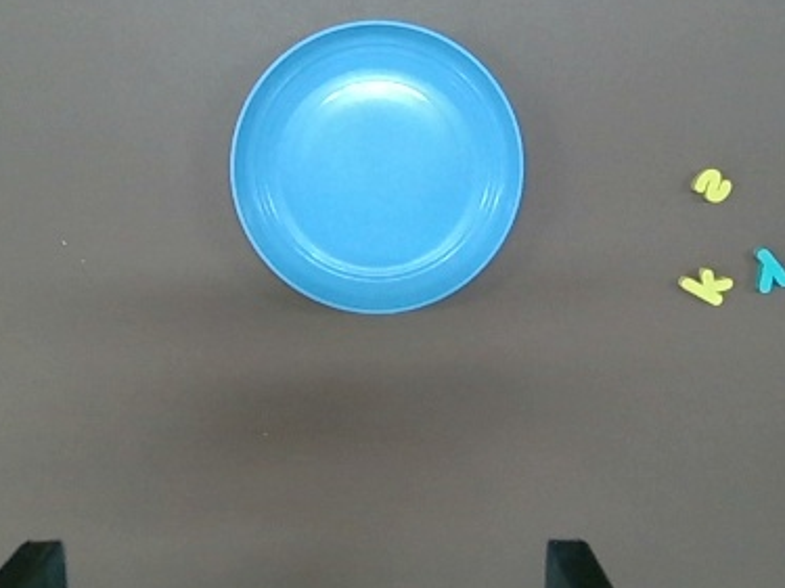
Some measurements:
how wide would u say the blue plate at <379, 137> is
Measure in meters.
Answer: 0.195 m.
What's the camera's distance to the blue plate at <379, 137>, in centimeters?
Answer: 55.8 cm.
